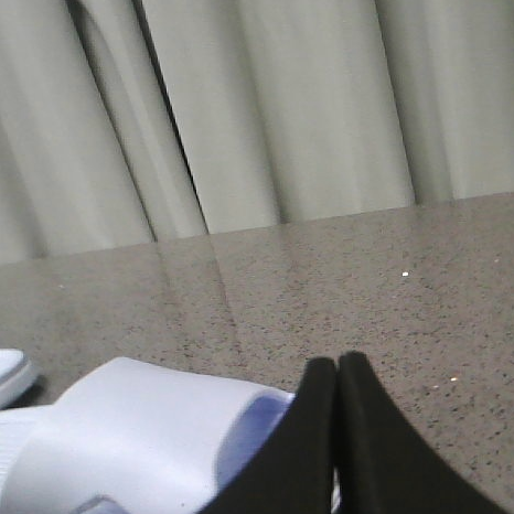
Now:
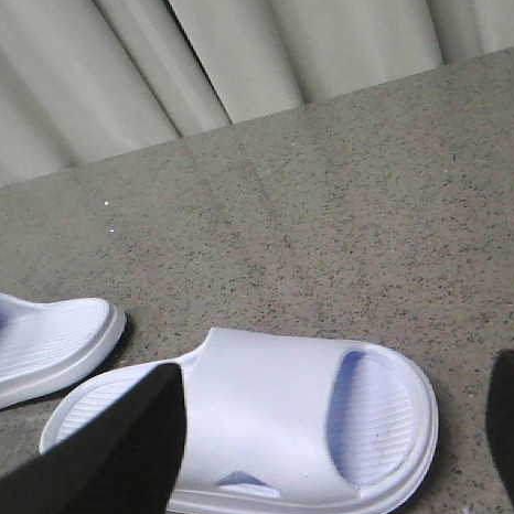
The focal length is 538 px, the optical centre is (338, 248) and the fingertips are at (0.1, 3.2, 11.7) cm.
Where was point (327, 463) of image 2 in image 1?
[210, 491]
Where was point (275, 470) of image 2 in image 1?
[145, 495]
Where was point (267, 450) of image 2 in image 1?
[141, 472]
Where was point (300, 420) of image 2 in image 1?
[188, 448]
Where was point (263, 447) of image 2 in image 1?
[137, 468]
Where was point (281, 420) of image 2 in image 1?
[168, 443]
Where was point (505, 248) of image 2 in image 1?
[455, 334]
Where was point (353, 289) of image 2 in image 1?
[291, 362]
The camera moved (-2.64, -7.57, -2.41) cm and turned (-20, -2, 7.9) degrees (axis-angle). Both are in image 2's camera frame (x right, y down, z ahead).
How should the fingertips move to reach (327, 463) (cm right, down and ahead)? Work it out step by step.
Match in image 1: (210, 491)
Lens distortion: small
Without the rotation = (210, 491) rotated by (20, 2, -7.9) degrees = (259, 300)
Shift in y = 300 - 463 = -163 px
Pixels from centre = 300 - 248 = 52 px
Depth = (focal length * move down - pixels from centre * move ahead) / shift = (538 * (-7.57) - 52 * (-2.41)) / (-163) = (-4072.66 - (-125.32)) / (-163) = -3947.34 / (-163) = 24.2 cm
Right of the camera = (x - centre x) * depth / focal length = (327 - 338) * 24.2 / 538 = -0.5 cm
Down from the camera = (y - centre y) * depth / focal length = (463 - 248) * 24.2 / 538 = 9.7 cm
From the fingertips = (right, down, depth) - fingertips = (-0.5, 9.7, 24.2) - (0.1, 3.2, 11.7) = (-0.6, 6.5, 12.5) cm
Between the fingers? no
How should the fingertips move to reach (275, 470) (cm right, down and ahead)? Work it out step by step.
Match in image 1: (145, 495)
Lens distortion: small
Without the rotation = (145, 495) rotated by (20, 2, -7.9) degrees = (203, 311)
Shift in y = 311 - 470 = -159 px
Pixels from centre = 311 - 248 = 63 px
Depth = (focal length * move down - pixels from centre * move ahead) / shift = (538 * (-7.57) - 63 * (-2.41)) / (-159) = (-4072.66 - (-151.83)) / (-159) = -3920.83 / (-159) = 24.7 cm
Right of the camera = (x - centre x) * depth / focal length = (275 - 338) * 24.7 / 538 = -2.9 cm
Down from the camera = (y - centre y) * depth / focal length = (470 - 248) * 24.7 / 538 = 10.2 cm
From the fingertips = (right, down, depth) - fingertips = (-2.9, 10.2, 24.7) - (0.1, 3.2, 11.7) = (-3.0, 7.0, 13.0) cm
Between the fingers? no
